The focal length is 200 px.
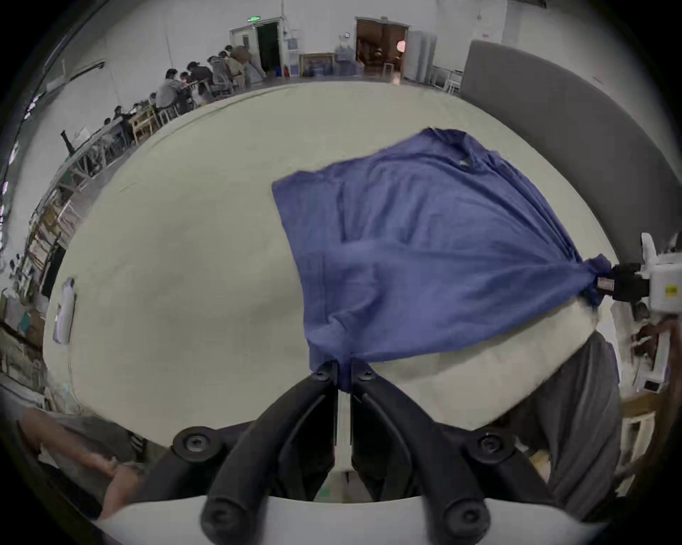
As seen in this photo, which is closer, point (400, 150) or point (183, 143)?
point (400, 150)

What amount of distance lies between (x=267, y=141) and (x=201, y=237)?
0.811 ft

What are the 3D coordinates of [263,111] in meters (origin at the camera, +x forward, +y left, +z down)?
(0.478, 0.249, -0.518)

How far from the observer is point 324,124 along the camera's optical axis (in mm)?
386

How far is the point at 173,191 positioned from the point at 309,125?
1.089 feet

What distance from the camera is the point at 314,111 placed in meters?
0.447

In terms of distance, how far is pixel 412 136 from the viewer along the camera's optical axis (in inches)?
14.30

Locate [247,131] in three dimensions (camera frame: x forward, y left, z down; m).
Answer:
(0.389, 0.236, -0.355)

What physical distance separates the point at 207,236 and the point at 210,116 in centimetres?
70.0

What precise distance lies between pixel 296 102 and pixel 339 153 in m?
0.443

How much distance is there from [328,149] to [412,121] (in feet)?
0.991

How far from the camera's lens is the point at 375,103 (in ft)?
1.651

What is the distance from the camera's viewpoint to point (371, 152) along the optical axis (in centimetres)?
31.8

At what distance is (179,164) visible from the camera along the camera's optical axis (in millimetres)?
335

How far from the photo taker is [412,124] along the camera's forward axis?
16.21 inches

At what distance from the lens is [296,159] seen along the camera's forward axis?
1.012 ft

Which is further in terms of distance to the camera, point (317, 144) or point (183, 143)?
point (183, 143)

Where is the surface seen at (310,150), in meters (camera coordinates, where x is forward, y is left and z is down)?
(0.320, 0.055, -0.223)

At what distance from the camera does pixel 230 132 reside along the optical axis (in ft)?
1.307

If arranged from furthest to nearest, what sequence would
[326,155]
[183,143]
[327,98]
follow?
[327,98]
[183,143]
[326,155]

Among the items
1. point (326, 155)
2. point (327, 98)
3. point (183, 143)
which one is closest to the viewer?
point (326, 155)

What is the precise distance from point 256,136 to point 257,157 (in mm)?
114
